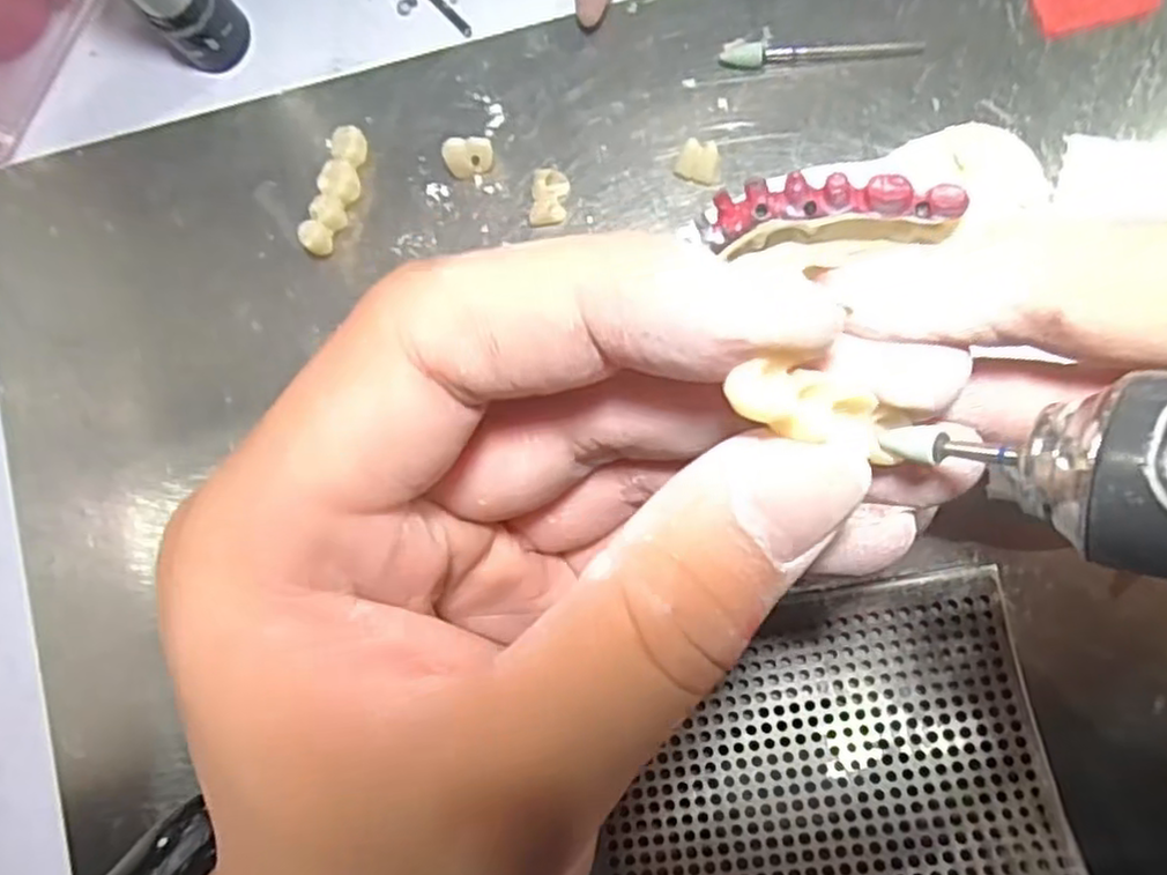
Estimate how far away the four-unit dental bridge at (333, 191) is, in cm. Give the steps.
Edge pixels: (359, 128), (315, 257)
Real size ~ 3.5 cm
Size in pixels = sqrt((359 - 315)**2 + (257 - 128)**2) = 136 px
Focal length ~ 790 px
Distance from the camera = focal length * real size / size in pixels = 790 * 3.5 / 136 = 20.3 cm
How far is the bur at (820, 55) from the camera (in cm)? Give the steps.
Edge pixels: (718, 53), (922, 53)
Real size ~ 4.8 cm
Size in pixels = 922 - 718 = 204 px
Distance from the camera = focal length * real size / size in pixels = 790 * 4.8 / 204 = 18.6 cm
